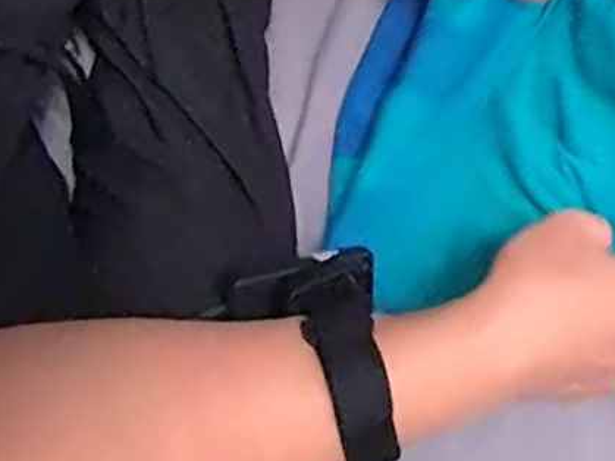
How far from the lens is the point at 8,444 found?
287 millimetres

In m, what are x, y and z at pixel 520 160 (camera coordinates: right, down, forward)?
(0.112, -0.037, 0.434)

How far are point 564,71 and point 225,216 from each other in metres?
0.191

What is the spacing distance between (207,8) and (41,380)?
0.799ft

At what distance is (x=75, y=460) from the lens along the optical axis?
0.290 metres

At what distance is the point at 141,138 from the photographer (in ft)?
1.436

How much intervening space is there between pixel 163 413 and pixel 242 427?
0.028 meters

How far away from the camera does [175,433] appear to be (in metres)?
0.302

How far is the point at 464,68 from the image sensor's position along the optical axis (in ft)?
1.404

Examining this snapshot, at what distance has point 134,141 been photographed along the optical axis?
0.436 m

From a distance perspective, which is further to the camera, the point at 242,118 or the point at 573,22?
the point at 242,118

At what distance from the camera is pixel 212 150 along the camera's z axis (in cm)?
45.1

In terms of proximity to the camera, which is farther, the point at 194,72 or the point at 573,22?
the point at 194,72

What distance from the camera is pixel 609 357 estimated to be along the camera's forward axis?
0.351 meters

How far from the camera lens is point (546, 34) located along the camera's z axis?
1.362 feet

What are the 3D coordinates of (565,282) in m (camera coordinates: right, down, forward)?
(0.108, 0.021, 0.347)

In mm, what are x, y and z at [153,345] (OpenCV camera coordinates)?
(-57, 42, 323)

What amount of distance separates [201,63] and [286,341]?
196 millimetres

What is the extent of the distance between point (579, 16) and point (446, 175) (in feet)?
0.344

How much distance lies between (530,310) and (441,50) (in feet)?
0.504
